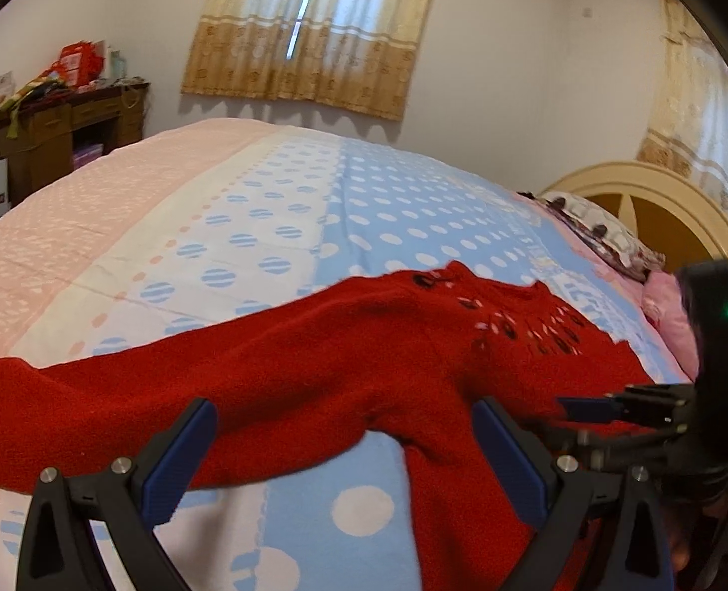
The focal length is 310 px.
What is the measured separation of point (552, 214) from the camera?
964 millimetres

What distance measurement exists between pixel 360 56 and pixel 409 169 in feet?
3.633

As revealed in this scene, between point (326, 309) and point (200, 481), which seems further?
point (326, 309)

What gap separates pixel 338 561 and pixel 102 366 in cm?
15.1

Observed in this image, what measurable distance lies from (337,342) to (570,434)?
0.154 m

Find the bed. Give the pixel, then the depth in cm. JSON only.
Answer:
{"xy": [376, 211], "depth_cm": 39.5}

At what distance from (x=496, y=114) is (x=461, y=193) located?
134.5 centimetres

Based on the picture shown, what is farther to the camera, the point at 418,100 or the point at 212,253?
the point at 418,100

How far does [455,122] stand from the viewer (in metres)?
1.531

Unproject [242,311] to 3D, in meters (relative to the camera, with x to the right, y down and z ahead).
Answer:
(-0.079, 0.010, 0.188)

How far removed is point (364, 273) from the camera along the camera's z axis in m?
0.261

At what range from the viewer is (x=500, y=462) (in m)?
0.081

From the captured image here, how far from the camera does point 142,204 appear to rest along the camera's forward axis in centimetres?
26.0

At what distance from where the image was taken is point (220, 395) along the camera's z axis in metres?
0.118

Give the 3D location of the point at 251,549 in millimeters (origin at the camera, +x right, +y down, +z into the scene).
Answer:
(-41, 96, 80)

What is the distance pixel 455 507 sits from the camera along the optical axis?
0.108m

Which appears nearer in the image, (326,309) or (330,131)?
(326,309)

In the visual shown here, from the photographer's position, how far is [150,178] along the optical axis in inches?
12.56
